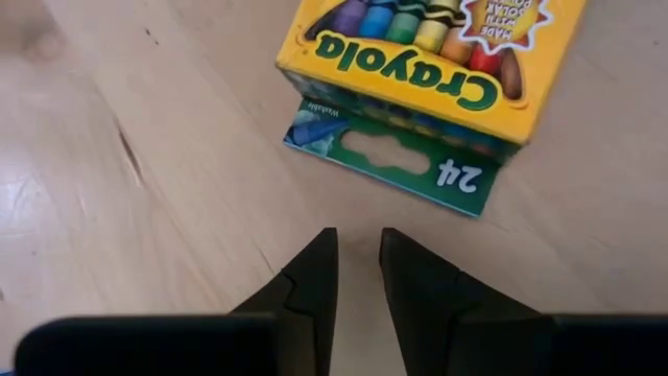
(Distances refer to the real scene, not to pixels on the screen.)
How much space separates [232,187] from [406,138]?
58 mm

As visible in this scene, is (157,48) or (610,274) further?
(157,48)

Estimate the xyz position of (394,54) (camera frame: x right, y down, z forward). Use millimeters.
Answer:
(14, -30, 78)

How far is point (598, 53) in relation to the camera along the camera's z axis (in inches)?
3.53

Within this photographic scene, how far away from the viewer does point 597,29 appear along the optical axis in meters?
0.090

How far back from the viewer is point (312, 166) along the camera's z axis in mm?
105

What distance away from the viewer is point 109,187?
0.405ft

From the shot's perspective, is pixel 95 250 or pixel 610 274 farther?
pixel 95 250

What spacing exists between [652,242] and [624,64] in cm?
4.6

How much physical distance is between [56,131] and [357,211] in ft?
0.407

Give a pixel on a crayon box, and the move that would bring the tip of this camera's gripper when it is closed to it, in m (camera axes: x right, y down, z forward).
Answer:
(418, 73), offset (0.009, -0.044, -0.033)

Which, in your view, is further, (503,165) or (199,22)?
(199,22)

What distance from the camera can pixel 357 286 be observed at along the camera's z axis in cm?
9.8

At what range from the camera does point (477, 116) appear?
7.2 centimetres

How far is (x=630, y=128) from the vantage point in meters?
0.086

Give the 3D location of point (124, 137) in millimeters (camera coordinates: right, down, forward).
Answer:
(-77, -18, 124)

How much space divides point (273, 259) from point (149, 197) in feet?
0.169

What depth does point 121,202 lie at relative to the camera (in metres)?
0.121
